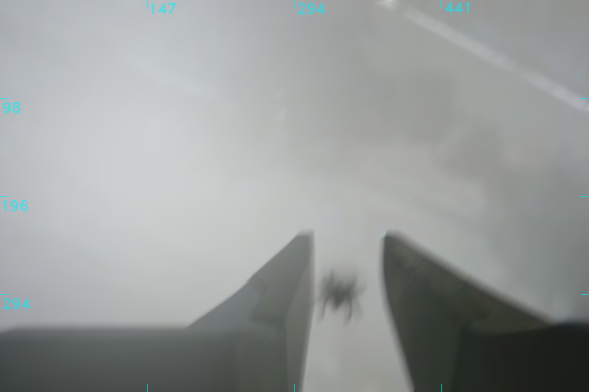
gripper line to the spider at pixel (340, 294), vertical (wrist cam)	Down: 7 cm.
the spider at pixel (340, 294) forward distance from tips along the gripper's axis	7 cm.
